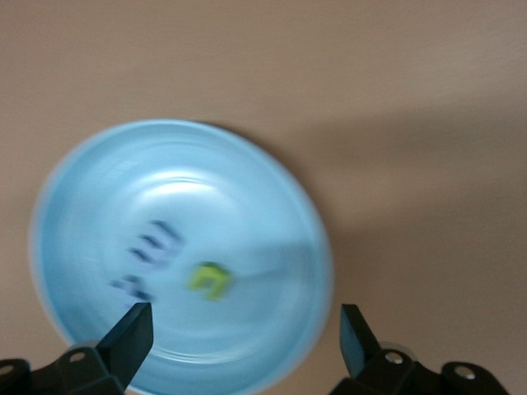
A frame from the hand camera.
How wide is the yellow-green letter from the gripper's point of view (m)? No need to be exact. 0.03 m.
What is the distance between the yellow-green letter at pixel (211, 279) and the blue plate at pixel (272, 206), measured point to point (m)? No need to be exact. 0.07 m.
